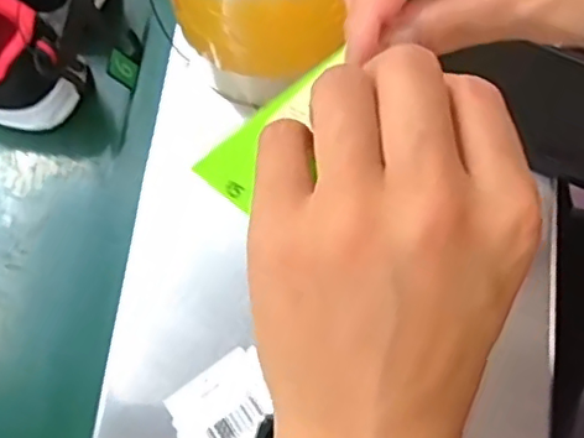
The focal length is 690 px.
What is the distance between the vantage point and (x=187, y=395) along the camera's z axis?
352mm

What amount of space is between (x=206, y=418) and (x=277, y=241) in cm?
19.9

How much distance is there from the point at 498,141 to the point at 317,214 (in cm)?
5.1

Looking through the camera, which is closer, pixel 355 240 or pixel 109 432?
pixel 355 240

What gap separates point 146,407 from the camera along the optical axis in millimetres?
379

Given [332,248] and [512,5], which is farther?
[512,5]

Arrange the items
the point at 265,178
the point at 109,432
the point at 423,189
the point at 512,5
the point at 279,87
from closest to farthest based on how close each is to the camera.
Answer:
1. the point at 423,189
2. the point at 265,178
3. the point at 512,5
4. the point at 109,432
5. the point at 279,87

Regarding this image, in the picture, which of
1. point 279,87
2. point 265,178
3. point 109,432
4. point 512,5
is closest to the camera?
point 265,178

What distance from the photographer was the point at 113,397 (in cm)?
37.9

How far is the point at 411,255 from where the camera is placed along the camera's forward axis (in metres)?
0.162

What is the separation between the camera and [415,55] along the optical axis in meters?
0.182

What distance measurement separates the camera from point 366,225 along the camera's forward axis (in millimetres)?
165

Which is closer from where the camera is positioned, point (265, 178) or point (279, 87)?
point (265, 178)

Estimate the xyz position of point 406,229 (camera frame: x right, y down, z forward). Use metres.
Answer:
(0.027, 0.003, 0.163)

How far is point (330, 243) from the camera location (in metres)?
0.168

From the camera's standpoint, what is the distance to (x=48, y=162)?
445mm

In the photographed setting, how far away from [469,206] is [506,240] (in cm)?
1.3

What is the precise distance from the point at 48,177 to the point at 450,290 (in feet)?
1.116

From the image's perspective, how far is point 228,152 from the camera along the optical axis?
9.42 inches

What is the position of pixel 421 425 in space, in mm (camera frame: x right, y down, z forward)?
(33, 53, 176)

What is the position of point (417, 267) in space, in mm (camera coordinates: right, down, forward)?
(30, 12, 162)

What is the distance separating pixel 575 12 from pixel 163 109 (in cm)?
27.1

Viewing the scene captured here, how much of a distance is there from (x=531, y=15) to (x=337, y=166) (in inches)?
3.83
